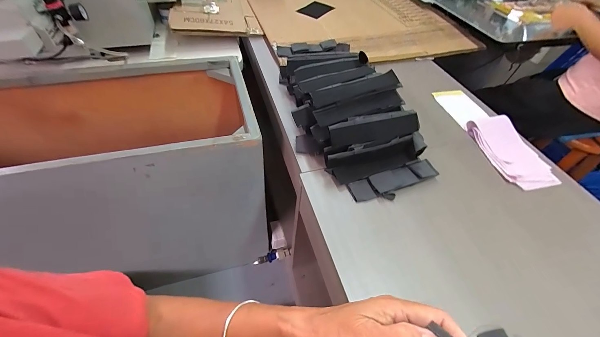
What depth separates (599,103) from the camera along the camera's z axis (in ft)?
2.689

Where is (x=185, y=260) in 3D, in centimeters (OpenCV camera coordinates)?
(-34.6, 27.9, 78.8)

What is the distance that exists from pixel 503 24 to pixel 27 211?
1.850m

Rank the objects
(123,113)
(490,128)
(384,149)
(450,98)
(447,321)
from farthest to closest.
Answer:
(123,113) > (450,98) > (490,128) > (384,149) > (447,321)

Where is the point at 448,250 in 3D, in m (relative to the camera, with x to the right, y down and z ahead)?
(0.315, 0.174, 0.552)

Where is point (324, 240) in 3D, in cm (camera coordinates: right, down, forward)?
(5.5, 16.1, 58.3)

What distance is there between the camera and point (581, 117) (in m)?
0.858

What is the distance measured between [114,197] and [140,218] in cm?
9.1

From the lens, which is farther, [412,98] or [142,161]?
[412,98]

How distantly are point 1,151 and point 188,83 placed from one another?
0.633 m

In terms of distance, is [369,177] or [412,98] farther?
[412,98]

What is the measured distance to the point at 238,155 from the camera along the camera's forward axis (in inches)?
25.16

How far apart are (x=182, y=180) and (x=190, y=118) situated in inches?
14.96

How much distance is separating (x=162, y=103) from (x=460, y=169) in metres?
0.959

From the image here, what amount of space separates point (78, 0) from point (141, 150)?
1.767 feet

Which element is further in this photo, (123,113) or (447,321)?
(123,113)

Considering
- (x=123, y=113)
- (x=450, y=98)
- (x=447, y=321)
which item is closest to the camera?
(x=447, y=321)

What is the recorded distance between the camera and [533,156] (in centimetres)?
61.2

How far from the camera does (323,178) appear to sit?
556 millimetres

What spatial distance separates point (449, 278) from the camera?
541 millimetres

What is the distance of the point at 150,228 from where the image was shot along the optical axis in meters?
0.707

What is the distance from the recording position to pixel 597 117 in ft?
2.763

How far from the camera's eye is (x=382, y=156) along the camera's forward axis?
534 mm
